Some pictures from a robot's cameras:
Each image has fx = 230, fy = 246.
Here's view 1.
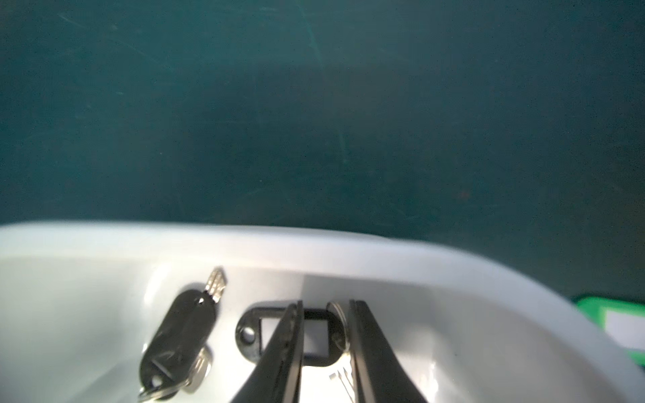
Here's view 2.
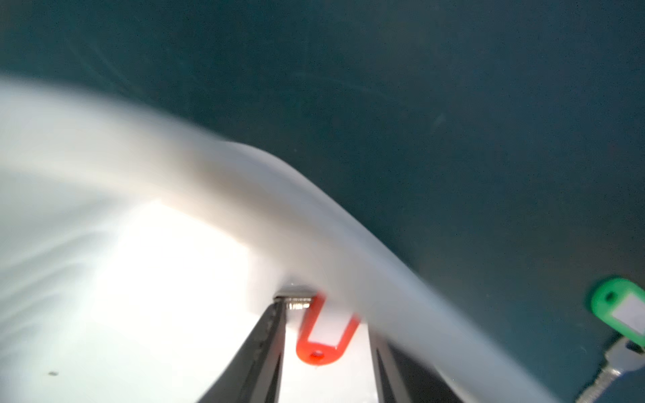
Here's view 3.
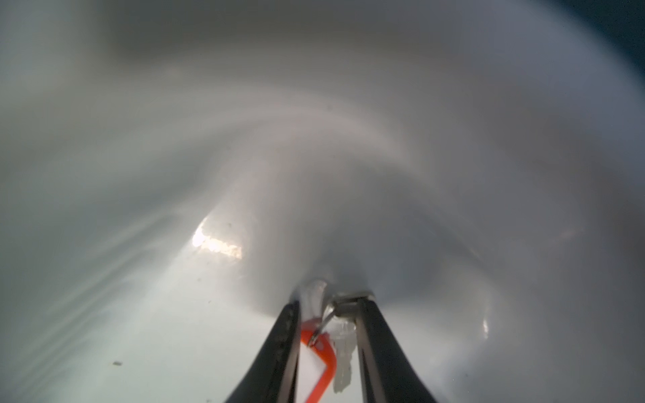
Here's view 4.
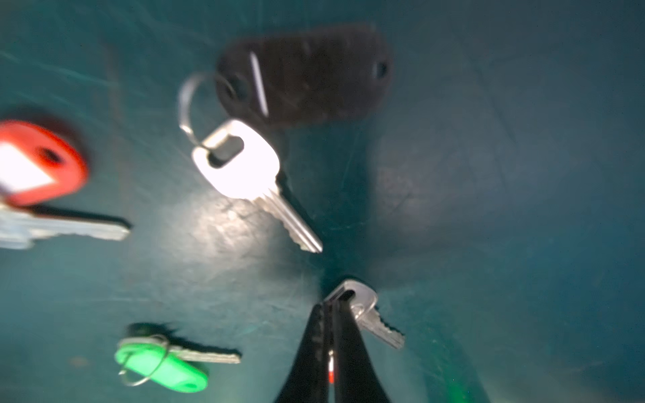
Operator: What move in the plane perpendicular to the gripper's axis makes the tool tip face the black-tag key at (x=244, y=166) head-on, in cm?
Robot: About 2.7 cm left and 6.2 cm up.
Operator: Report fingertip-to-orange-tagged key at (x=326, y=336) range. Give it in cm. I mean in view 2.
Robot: About 0.4 cm straight-line.
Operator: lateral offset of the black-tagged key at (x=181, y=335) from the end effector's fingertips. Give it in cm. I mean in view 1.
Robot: It comes to 5.9 cm left.
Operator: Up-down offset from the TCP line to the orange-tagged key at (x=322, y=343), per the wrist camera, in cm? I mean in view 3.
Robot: Around 0.4 cm down, I think.
